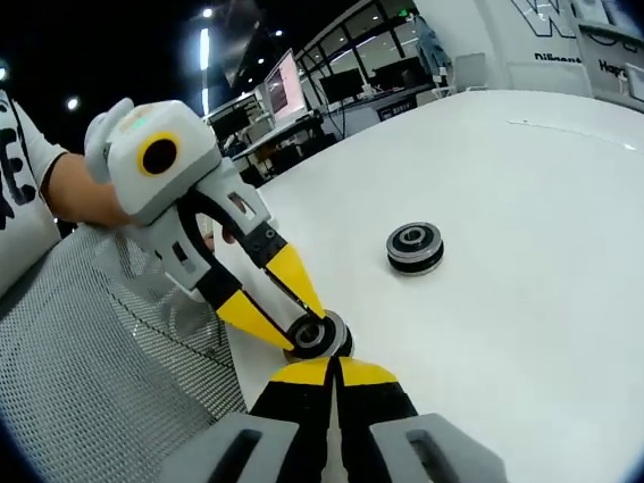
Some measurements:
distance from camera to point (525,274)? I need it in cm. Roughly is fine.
11cm
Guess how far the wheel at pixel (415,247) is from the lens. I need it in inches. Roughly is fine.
6in
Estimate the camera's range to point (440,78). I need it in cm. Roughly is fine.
165cm
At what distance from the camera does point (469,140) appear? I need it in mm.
330mm
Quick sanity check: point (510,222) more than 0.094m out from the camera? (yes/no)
yes
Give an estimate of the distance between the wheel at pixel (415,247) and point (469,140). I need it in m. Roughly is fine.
0.31m
